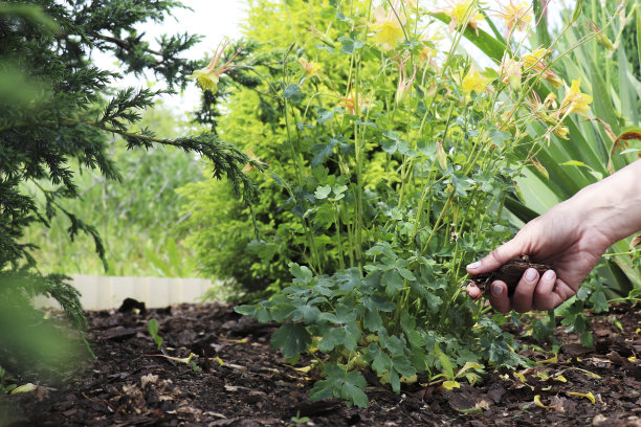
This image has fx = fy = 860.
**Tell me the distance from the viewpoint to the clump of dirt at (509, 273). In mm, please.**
818 mm

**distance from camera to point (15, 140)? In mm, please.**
735 mm

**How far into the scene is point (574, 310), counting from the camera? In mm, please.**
954 mm

